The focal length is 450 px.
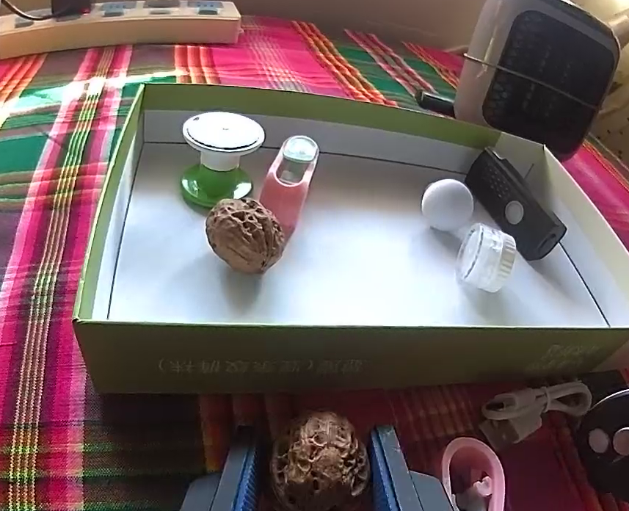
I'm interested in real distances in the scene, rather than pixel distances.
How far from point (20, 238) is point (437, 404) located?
0.179 meters

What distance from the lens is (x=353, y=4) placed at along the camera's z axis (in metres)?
0.513

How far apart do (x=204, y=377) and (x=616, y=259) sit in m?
0.211

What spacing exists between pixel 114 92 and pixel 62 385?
212mm

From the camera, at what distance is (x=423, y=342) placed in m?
0.127

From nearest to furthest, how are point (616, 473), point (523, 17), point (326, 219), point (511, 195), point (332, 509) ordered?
point (332, 509)
point (616, 473)
point (326, 219)
point (511, 195)
point (523, 17)

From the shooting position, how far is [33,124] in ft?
0.735

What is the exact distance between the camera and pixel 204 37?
1.173 ft

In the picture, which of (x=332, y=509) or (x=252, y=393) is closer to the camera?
(x=332, y=509)

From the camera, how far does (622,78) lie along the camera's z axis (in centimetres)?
54.2

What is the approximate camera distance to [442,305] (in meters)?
0.182

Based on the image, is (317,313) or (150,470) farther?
(317,313)

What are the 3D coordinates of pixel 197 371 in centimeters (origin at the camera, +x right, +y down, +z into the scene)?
(-3.3, 3.2, 12.0)

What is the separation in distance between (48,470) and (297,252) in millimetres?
123

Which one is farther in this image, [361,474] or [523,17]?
[523,17]

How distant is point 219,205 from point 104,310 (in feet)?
0.181

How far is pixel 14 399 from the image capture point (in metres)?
0.114

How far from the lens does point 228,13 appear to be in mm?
362

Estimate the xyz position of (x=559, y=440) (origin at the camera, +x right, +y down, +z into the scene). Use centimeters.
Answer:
(9.7, 6.9, 14.8)

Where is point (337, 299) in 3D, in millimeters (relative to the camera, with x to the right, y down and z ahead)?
(9, 17, 171)

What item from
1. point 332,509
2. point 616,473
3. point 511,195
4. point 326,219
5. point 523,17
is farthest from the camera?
point 523,17

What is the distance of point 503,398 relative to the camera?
139 mm

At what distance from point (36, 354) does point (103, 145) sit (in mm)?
128
